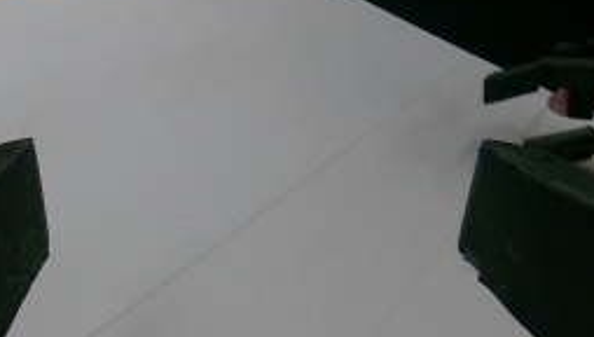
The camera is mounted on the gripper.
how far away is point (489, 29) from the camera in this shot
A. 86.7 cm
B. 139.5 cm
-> A
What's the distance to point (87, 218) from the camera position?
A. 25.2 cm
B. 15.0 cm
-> A
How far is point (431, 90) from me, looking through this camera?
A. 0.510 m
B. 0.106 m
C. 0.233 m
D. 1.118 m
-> A
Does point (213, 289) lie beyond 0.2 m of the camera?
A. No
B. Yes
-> B
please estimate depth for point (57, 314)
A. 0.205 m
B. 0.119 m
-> A
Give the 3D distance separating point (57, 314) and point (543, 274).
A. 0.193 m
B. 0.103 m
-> A
